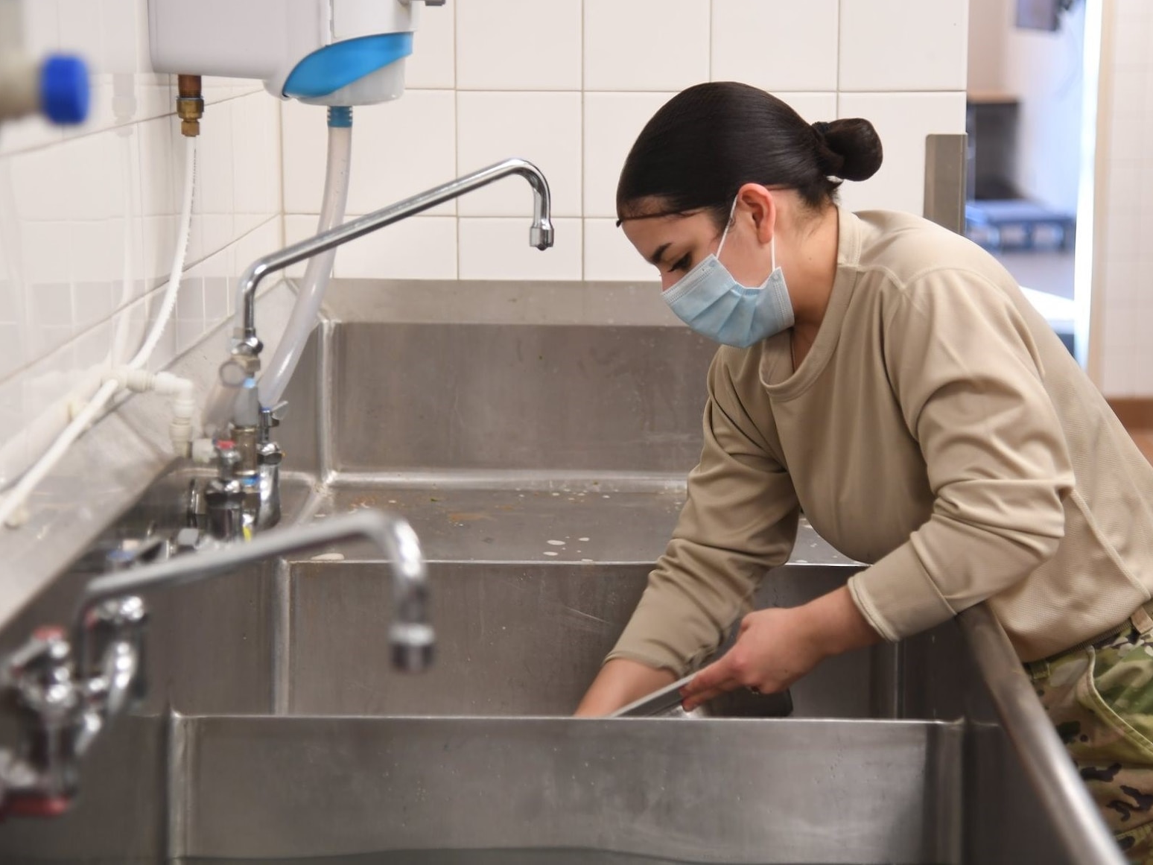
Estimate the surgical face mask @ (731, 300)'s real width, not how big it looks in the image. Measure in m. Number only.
0.16

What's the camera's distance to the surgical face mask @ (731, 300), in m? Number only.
2.51

